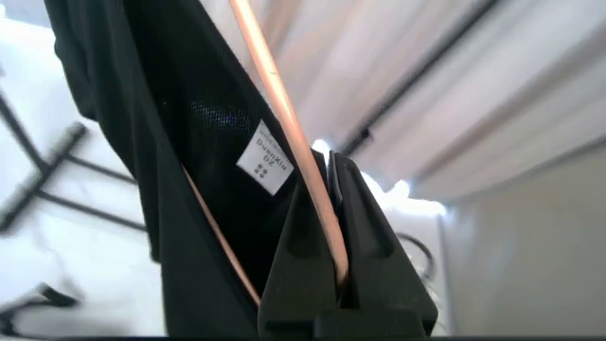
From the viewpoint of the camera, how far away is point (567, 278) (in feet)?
3.27

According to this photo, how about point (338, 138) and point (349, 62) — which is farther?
point (338, 138)

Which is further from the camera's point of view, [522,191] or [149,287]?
[522,191]

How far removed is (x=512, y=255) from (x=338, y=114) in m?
0.88

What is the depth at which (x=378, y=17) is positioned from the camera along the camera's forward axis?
2.856 ft

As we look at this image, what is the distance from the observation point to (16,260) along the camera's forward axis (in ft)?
2.72

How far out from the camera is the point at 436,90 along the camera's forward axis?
1027 millimetres

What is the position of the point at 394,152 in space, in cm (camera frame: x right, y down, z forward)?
(40.9, -8.7, 134.4)

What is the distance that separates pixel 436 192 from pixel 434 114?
0.56 metres

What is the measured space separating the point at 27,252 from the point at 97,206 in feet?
0.67

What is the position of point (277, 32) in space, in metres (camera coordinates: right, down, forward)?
(-0.073, -0.436, 0.954)

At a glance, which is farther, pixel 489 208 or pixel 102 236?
pixel 489 208

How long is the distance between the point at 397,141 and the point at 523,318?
0.78 m

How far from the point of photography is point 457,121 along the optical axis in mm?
1119

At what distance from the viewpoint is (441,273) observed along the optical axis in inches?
55.20

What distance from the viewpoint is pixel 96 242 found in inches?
36.36

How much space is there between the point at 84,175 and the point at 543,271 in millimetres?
1601

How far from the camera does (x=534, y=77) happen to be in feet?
3.00

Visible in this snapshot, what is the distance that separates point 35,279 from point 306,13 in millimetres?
1057

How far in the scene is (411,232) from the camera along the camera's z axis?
1.44 m

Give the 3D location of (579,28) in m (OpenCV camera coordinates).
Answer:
(0.717, -0.369, 0.776)
